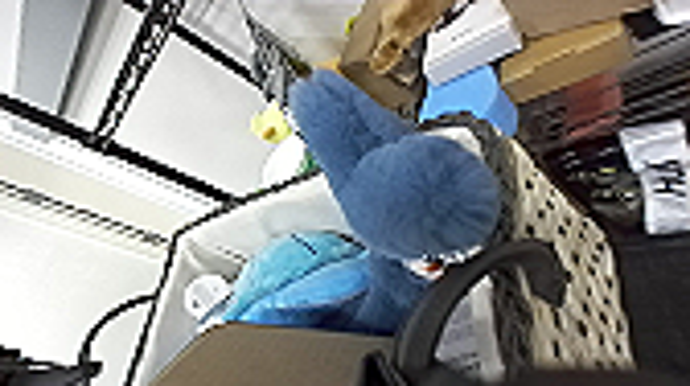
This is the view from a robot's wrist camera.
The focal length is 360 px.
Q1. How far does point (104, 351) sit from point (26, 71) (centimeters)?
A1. about 99.0 cm

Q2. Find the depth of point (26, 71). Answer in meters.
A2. about 0.831 m

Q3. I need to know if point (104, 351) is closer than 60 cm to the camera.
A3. nope

